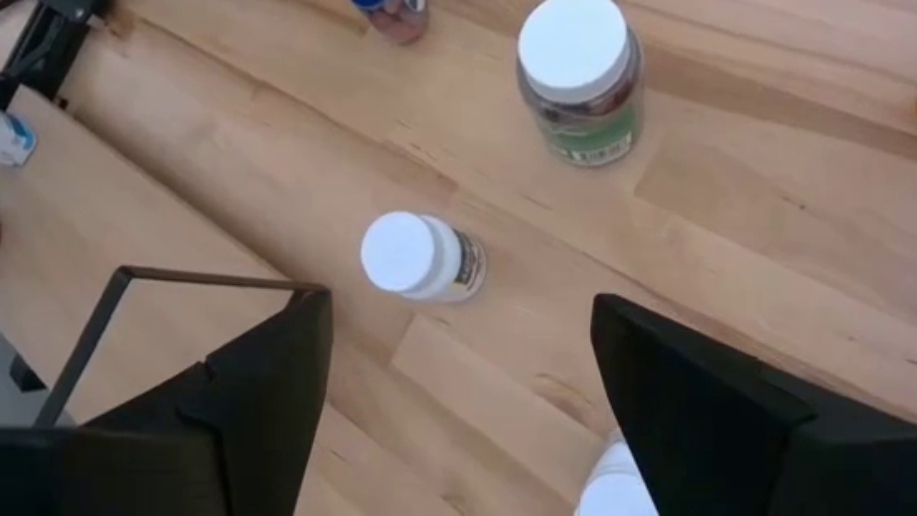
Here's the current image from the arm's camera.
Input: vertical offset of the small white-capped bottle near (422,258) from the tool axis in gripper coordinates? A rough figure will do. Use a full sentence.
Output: In the gripper's frame, the vertical correction needed to align with the small white-capped bottle near (422,258) is 6 centimetres down.
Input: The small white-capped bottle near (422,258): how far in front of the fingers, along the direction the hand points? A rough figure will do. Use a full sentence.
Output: In the gripper's forward direction, the gap from the tips to the small white-capped bottle near (422,258) measures 17 centimetres.
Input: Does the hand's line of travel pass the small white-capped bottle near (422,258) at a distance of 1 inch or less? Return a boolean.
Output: False
